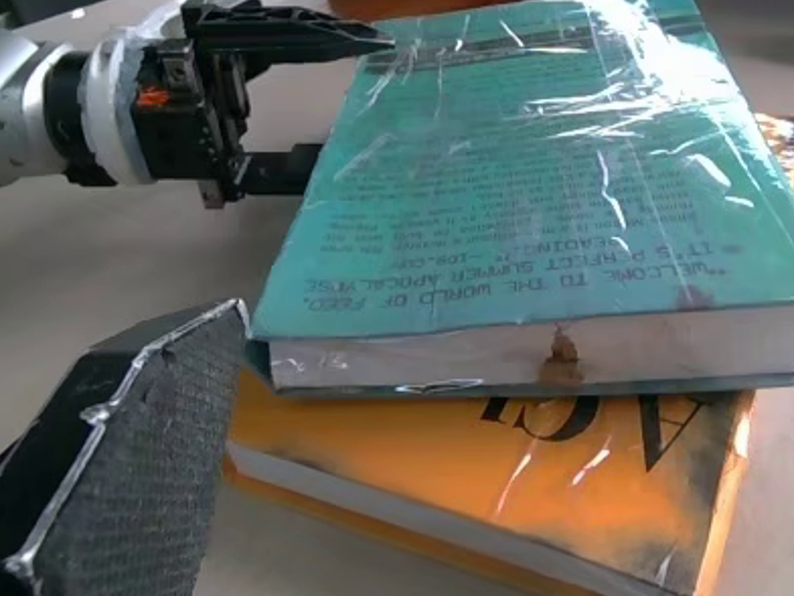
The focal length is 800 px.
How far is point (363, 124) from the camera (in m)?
0.308
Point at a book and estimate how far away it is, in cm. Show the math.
Pixel: (549, 207)
Opposite edges: (303, 207), (791, 186)
Size in the image = sqrt((791 - 303)**2 + (207 - 186)**2) = 488 px
Real size ~ 15.2 cm
Distance from the camera = focal length * real size / size in the image = 800 * 15.2 / 488 = 24.9 cm
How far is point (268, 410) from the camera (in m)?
0.234
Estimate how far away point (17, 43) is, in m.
0.330
